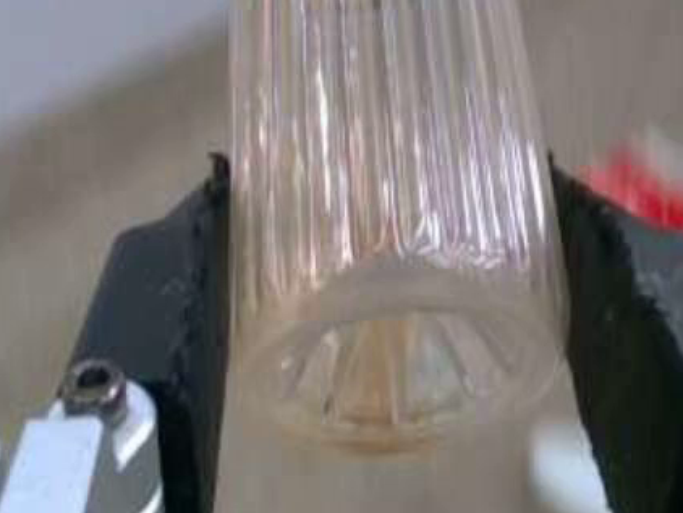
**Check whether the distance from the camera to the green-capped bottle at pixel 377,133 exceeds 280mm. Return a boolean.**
False

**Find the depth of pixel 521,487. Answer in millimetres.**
688mm.

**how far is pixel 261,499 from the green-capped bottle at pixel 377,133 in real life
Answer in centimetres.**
58.4cm.

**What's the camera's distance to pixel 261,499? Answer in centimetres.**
67.1cm.

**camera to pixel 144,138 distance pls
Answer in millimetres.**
1095mm.

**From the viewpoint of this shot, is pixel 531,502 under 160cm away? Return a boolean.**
True

